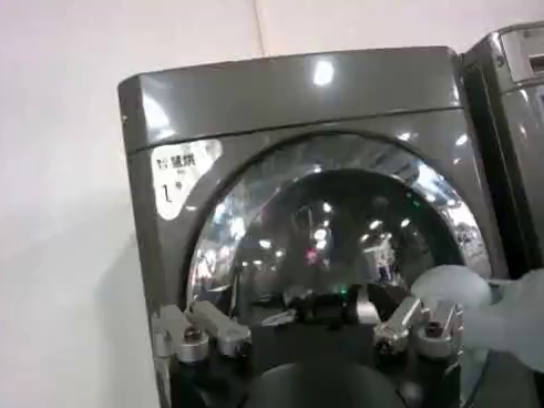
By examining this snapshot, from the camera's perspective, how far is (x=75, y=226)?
1.259 m

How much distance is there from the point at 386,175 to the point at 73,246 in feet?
3.550

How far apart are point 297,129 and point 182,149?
199mm

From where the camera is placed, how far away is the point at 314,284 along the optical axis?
0.621m

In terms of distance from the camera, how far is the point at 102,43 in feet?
4.451

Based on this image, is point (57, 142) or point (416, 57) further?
point (57, 142)

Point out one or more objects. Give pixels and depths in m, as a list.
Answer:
- dryer (287,101): 0.646 m

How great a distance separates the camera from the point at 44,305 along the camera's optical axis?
1.212 metres

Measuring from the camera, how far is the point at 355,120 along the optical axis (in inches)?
25.75

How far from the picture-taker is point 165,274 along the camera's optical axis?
596 mm

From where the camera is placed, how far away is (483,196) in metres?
0.676

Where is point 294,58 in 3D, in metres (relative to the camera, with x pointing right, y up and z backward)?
(0.041, 0.265, -0.664)

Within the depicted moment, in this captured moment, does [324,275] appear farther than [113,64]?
No

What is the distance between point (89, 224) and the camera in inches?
49.83

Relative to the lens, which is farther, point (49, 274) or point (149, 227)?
point (49, 274)

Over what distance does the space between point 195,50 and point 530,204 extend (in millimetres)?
1208

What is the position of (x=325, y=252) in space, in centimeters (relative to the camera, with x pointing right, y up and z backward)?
(9.3, -8.4, -63.2)

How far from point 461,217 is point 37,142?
1.338 m
